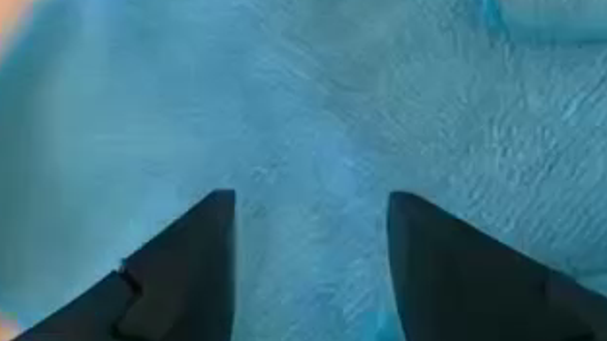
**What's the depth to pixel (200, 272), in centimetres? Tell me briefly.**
The z-distance from the camera to pixel (200, 272) is 7.6 centimetres.

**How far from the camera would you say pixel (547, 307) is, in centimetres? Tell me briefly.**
Looking through the camera, pixel (547, 307) is about 6.9 centimetres away.

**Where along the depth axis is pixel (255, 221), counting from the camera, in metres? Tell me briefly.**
From the viewpoint of this photo, pixel (255, 221) is 0.146 metres away.

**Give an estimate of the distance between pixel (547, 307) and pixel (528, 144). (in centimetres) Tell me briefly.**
distance from pixel (547, 307) to pixel (528, 144) is roughly 7.1 centimetres

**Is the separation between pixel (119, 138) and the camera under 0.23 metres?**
yes

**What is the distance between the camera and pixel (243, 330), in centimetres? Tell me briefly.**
The estimated depth of pixel (243, 330) from the camera is 15.2 centimetres.

